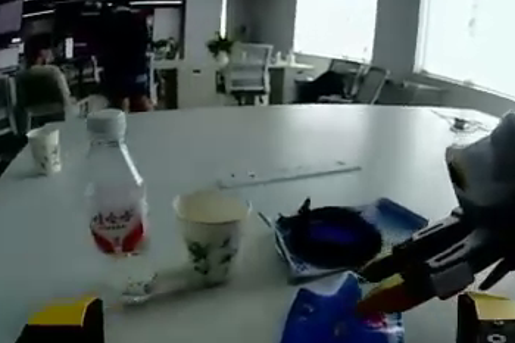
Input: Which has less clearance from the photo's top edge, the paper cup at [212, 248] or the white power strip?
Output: the white power strip
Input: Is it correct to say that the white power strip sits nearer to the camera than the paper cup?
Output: no
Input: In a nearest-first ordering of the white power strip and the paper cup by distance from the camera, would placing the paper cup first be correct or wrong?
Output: correct
